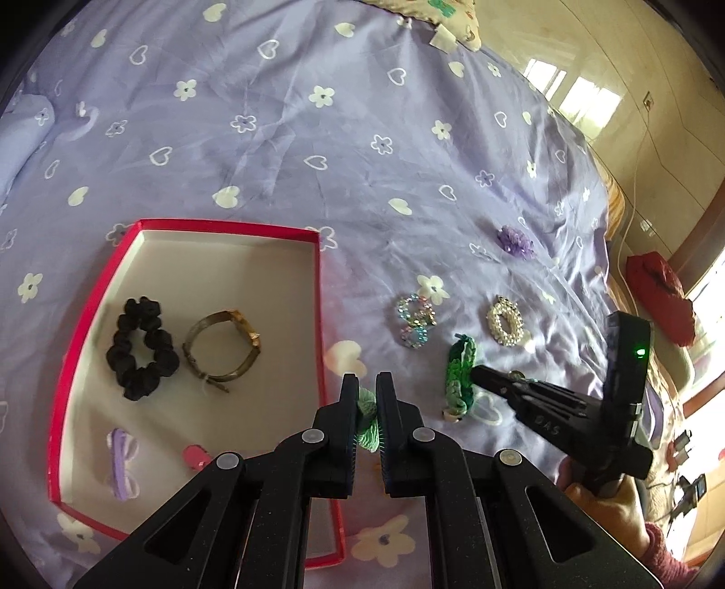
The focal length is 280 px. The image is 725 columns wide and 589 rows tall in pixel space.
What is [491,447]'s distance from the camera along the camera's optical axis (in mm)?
210

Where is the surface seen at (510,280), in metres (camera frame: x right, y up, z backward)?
(0.222, 0.047, -0.391)

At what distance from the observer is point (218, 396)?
0.179 meters

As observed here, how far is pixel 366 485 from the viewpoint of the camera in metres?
0.168

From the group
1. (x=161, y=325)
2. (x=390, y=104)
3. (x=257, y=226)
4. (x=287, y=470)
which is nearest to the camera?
(x=287, y=470)

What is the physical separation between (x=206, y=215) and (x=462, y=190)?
1.501 ft

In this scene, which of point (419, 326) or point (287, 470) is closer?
point (287, 470)

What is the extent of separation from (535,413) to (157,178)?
483 mm

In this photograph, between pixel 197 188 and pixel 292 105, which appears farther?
pixel 292 105

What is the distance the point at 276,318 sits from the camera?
235mm

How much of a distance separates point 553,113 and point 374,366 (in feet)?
2.788

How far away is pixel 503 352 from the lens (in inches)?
11.92

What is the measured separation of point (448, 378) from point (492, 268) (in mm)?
221

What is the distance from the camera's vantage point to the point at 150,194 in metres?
0.258

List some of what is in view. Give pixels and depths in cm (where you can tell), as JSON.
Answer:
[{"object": "pale green fabric bow", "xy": [366, 419], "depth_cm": 11.8}, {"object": "red-rimmed shallow cardboard box", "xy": [313, 292]}]

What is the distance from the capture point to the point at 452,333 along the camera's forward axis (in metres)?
0.289

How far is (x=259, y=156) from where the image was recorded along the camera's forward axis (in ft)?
1.142

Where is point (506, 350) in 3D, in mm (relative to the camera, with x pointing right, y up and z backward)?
(168, -48, -306)
